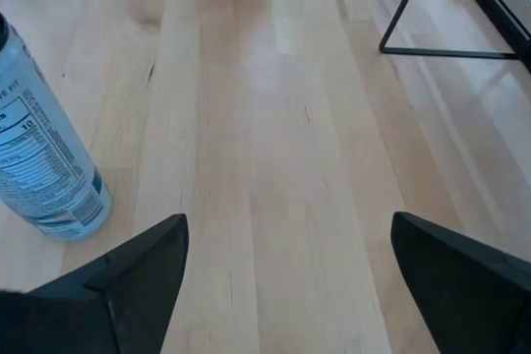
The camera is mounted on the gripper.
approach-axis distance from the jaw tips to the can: 5 centimetres
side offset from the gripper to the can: left: 12 centimetres
